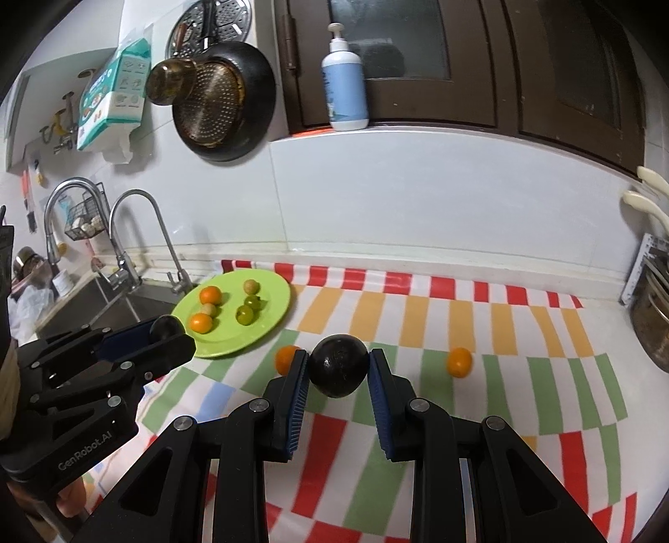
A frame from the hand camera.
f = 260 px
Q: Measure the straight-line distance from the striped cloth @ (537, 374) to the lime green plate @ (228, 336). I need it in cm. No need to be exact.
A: approx. 43 cm
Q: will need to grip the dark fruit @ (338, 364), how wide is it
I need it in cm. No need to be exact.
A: approx. 3 cm
